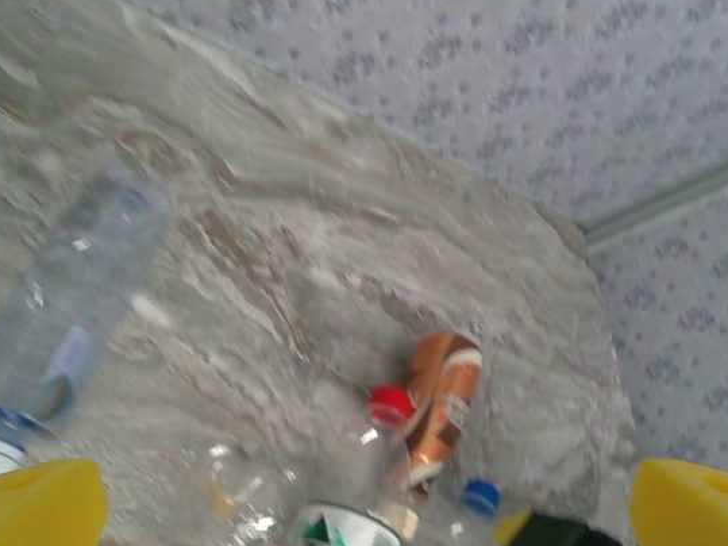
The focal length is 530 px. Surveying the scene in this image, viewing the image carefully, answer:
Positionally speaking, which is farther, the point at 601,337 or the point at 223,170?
the point at 601,337

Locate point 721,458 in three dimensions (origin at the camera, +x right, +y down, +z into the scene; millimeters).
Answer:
(471, 245, 687)

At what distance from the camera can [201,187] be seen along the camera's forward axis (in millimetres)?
406

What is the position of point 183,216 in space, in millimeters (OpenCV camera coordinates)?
(-132, -41, 386)

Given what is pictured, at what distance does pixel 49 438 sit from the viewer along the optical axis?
28.0cm

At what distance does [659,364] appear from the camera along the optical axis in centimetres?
77.7

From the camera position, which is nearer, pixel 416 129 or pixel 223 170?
pixel 223 170

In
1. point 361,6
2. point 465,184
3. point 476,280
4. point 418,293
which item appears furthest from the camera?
point 465,184

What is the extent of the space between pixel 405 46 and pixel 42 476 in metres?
0.514

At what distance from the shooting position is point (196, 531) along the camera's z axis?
31.0 cm

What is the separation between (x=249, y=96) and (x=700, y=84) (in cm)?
50.5

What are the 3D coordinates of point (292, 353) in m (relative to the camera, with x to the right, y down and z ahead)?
(-0.055, 0.061, 0.403)

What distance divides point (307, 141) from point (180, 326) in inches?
9.09

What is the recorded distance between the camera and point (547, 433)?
1.914ft

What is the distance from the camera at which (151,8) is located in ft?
1.479

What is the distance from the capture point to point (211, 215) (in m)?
0.402

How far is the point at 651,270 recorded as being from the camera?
82.0cm

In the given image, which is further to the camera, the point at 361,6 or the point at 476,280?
the point at 476,280

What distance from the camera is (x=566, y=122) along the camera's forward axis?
2.122 ft

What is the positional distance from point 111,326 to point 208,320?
0.215ft

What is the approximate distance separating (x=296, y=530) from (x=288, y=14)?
0.419 meters

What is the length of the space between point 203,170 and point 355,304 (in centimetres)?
16.7

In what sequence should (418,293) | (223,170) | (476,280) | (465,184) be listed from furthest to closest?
(465,184), (476,280), (418,293), (223,170)
